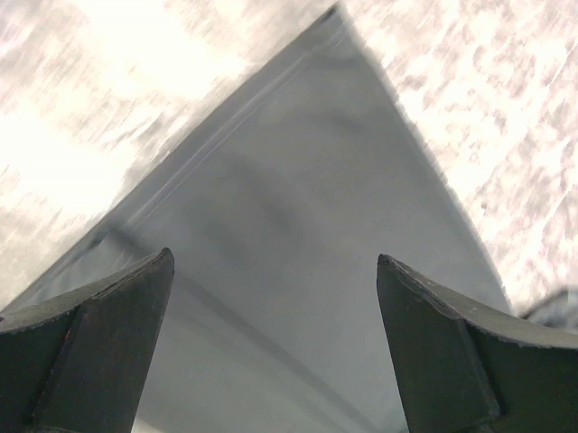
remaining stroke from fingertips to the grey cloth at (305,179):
11.6 cm
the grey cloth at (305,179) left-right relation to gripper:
Right
